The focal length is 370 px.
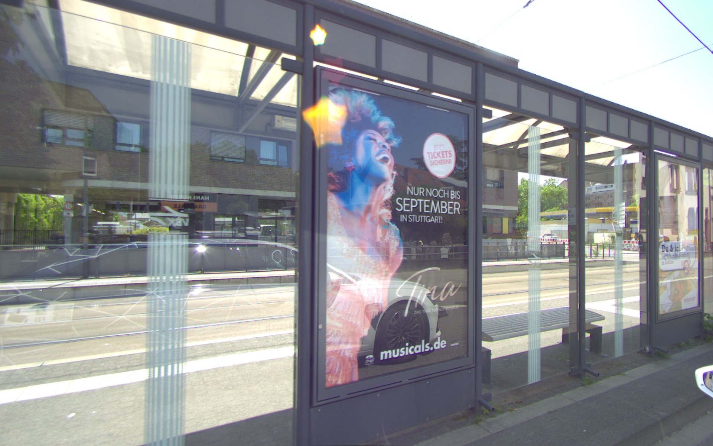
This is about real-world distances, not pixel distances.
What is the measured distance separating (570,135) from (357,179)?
2.32 meters

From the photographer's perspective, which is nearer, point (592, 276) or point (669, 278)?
point (669, 278)

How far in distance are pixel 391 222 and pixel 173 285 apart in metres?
9.08

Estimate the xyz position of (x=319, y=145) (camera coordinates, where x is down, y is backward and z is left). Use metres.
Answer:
(-0.44, -2.11, 0.23)

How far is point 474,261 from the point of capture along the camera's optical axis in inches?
105

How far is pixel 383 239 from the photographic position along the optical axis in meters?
2.31

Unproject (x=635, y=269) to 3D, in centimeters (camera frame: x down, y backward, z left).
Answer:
(47, -414, -313)

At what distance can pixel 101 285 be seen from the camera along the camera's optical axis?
8950 millimetres

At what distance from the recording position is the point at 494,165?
5.48 metres

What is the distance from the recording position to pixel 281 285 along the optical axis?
10703 mm

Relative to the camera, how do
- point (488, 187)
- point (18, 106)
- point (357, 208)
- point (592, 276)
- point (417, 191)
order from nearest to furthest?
point (357, 208), point (417, 191), point (592, 276), point (18, 106), point (488, 187)

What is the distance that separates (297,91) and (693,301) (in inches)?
221

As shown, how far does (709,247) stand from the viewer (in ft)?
17.5

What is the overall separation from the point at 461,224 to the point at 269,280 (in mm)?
9143

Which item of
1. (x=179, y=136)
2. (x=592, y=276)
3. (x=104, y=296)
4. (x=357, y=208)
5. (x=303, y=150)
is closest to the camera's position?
(x=179, y=136)

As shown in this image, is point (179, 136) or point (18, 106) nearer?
point (179, 136)

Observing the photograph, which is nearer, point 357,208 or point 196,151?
point 357,208

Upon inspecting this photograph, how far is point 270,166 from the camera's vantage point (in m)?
23.0

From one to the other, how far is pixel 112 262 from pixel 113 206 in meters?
25.6

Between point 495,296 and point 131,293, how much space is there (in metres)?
9.22

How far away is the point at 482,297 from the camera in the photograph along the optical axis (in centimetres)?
898

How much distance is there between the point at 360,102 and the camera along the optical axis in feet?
7.39

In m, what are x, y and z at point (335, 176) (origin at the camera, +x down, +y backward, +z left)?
(-0.28, -2.15, 0.14)
